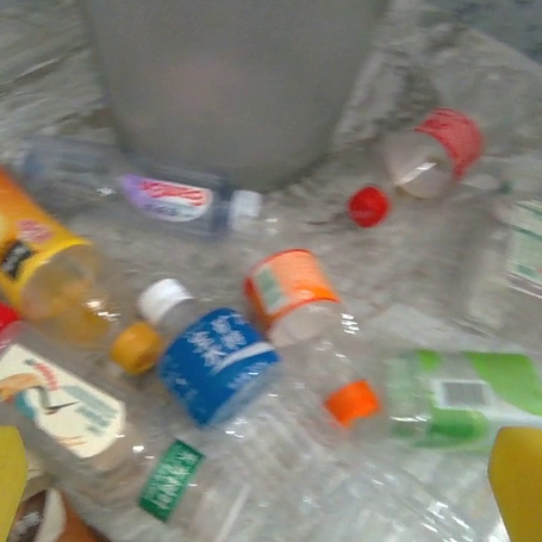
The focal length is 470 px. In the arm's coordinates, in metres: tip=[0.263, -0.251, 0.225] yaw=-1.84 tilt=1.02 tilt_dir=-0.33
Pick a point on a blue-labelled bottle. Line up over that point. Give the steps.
Blue-labelled bottle: pixel (217, 365)
Going straight down, the gripper lands at: (228, 529)
Offset right in the picture ≈ -0.008 m
Offset up in the picture ≈ 0.078 m
Picture right, in the arm's axes = (cos(yaw), sin(yaw)) = (cos(-1.84), sin(-1.84)) = (-0.266, -0.964)
Picture up, in the arm's axes = (-sin(yaw), cos(yaw)) = (0.964, -0.266)
Move = offset right × picture right + offset up × picture up = -0.008 × (-0.266, -0.964) + 0.078 × (0.964, -0.266) = (0.077, -0.013) m
New position = tip + move = (0.263, -0.251) + (0.077, -0.013) = (0.340, -0.264) m
Length of the move = √(0.077² + (-0.013)²) = 0.078 m
Lined up before the move (within 0.02 m)? 0.078 ≥ 0.02, so no
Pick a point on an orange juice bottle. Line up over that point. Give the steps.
Orange juice bottle: pixel (6, 236)
Going straight down, the gripper lands at: (228, 529)
Offset right in the picture ≈ -0.142 m
Offset up in the picture ≈ 0.158 m
Picture right, in the arm's axes = (cos(yaw), sin(yaw)) = (cos(-1.84), sin(-1.84)) = (-0.266, -0.964)
Picture up, in the arm's axes = (-sin(yaw), cos(yaw)) = (0.964, -0.266)
Move = offset right × picture right + offset up × picture up = -0.142 × (-0.266, -0.964) + 0.158 × (0.964, -0.266) = (0.190, 0.095) m
New position = tip + move = (0.263, -0.251) + (0.190, 0.095) = (0.453, -0.156) m
Length of the move = √(0.190² + 0.095²) = 0.212 m
Lined up before the move (within 0.02 m)? 0.212 ≥ 0.02, so no
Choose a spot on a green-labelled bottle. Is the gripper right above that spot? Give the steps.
Green-labelled bottle: pixel (458, 397)
Going straight down, the gripper lands at: (228, 529)
Offset right in the picture ≈ 0.128 m
Offset up in the picture ≈ 0.065 m
Picture right, in the arm's axes = (cos(yaw), sin(yaw)) = (cos(-1.84), sin(-1.84)) = (-0.266, -0.964)
Picture up, in the arm's axes = (-sin(yaw), cos(yaw)) = (0.964, -0.266)
Move = offset right × picture right + offset up × picture up = 0.128 × (-0.266, -0.964) + 0.065 × (0.964, -0.266) = (0.029, -0.141) m
New position = tip + move = (0.263, -0.251) + (0.029, -0.141) = (0.292, -0.392) m
Length of the move = √(0.029² + (-0.141)²) = 0.144 m
Lined up (within 0.02 m)? 0.144 ≥ 0.02, so no
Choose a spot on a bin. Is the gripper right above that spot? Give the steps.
Bin: pixel (220, 74)
Going straight down, the gripper lands at: (228, 529)
Offset right in the picture ≈ -0.014 m
Offset up in the picture ≈ 0.241 m
Picture right, in the arm's axes = (cos(yaw), sin(yaw)) = (cos(-1.84), sin(-1.84)) = (-0.266, -0.964)
Picture up, in the arm's axes = (-sin(yaw), cos(yaw)) = (0.964, -0.266)
Move = offset right × picture right + offset up × picture up = -0.014 × (-0.266, -0.964) + 0.241 × (0.964, -0.266) = (0.236, -0.051) m
New position = tip + move = (0.263, -0.251) + (0.236, -0.051) = (0.499, -0.302) m
Length of the move = √(0.236² + (-0.051)²) = 0.241 m
Lined up (within 0.02 m)? 0.241 ≥ 0.02, so no
